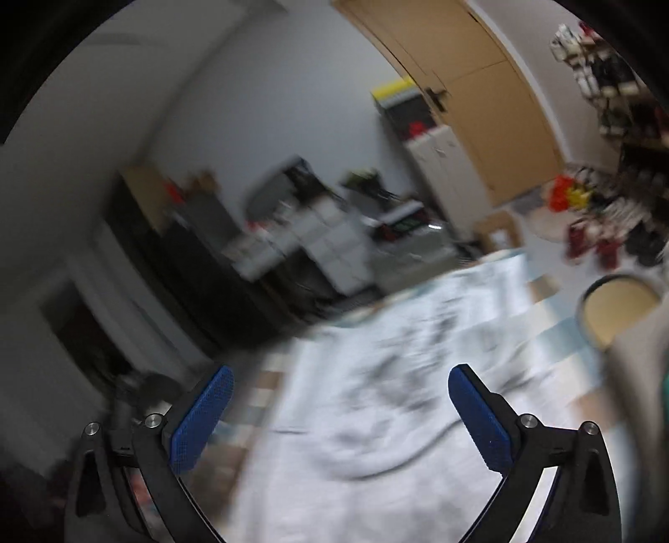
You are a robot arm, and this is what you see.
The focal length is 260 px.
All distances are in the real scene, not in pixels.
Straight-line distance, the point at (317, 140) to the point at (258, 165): sixty centimetres.
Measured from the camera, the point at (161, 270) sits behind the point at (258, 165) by thirty-one centimetres.
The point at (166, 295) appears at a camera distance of two hundred fifty-one centimetres.
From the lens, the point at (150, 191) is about two hundred six centimetres away.
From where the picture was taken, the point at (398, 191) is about one hundred ninety centimetres away.
